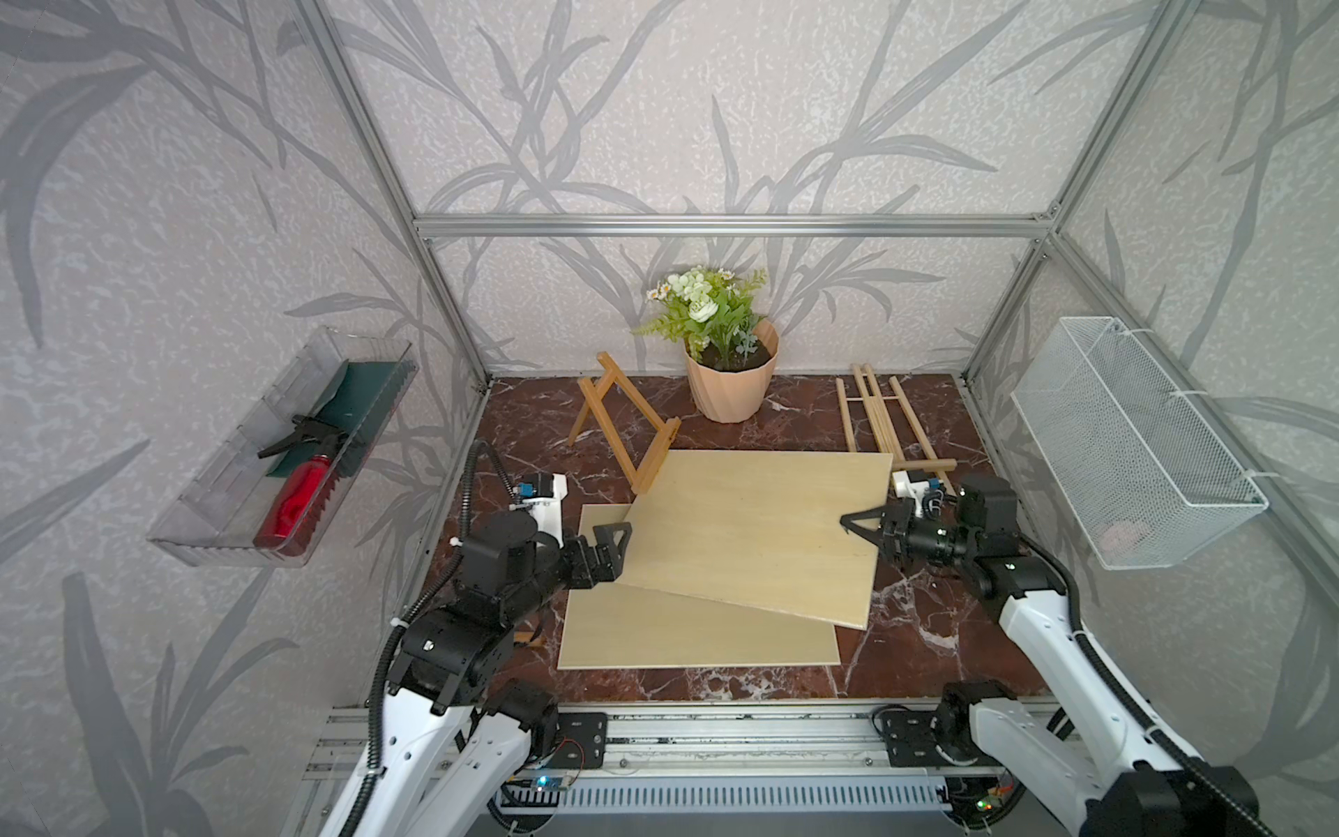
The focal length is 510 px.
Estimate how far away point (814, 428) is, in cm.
113.7
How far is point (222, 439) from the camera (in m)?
0.605
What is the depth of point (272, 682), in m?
0.680
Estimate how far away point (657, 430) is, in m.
1.055
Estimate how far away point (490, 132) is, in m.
0.851
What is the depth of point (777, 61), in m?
0.782
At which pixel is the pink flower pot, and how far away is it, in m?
(731, 384), 1.013 m
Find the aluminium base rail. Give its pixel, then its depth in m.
(822, 762), 0.737 m
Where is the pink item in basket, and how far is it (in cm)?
(1115, 536), 72.7 cm
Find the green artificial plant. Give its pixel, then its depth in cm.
(709, 309), 92.2 cm
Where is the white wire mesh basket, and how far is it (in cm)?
(1161, 490), 61.6 cm
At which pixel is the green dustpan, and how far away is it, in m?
(367, 399), 0.694 m
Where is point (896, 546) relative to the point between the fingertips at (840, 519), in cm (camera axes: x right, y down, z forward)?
5.5, 2.2, -7.4
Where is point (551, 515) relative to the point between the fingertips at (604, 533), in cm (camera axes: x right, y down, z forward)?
-4.5, -4.2, -9.1
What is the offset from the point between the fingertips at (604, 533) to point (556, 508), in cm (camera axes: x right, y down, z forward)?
-4.0, -4.9, -9.0
